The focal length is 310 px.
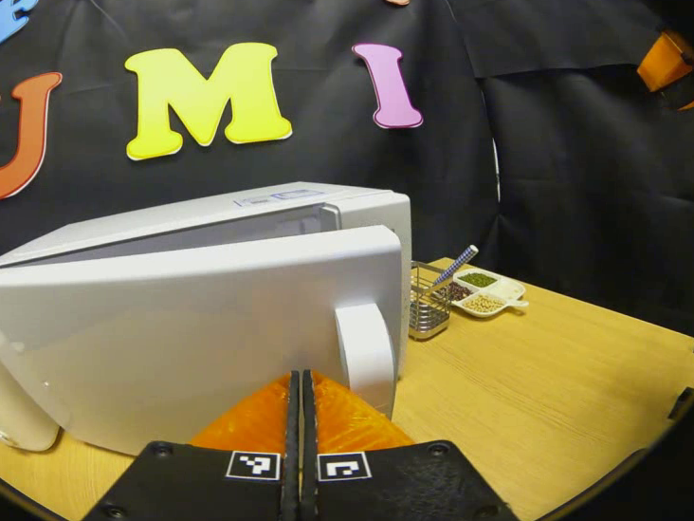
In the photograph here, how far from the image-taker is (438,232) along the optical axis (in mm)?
834

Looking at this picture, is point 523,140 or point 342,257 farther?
point 523,140

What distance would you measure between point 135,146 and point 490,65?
3.326 ft

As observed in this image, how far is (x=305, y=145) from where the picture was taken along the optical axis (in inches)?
24.24

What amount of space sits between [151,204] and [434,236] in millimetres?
714

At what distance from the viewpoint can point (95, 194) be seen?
1.325ft

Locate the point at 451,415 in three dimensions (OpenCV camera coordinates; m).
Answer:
(0.120, 0.194, 0.281)

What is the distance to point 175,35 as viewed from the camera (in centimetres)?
39.7

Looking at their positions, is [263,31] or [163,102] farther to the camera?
[263,31]

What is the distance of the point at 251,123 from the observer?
548 millimetres

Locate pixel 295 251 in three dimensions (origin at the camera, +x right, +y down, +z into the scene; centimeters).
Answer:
(-2.2, -0.4, 12.6)

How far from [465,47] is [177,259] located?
1053mm

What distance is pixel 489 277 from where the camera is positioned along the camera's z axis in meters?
0.573

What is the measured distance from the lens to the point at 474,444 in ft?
0.763

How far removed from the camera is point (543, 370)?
0.322 m

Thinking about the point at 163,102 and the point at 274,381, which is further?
the point at 163,102

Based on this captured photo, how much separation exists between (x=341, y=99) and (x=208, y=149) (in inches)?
13.61

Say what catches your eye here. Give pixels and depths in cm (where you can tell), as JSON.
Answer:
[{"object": "wooden table", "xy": [559, 368]}, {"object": "wire basket", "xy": [429, 308]}, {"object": "divided food tray", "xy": [485, 290], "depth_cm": 52.2}, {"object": "microwave door", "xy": [180, 332], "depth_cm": 11.6}]
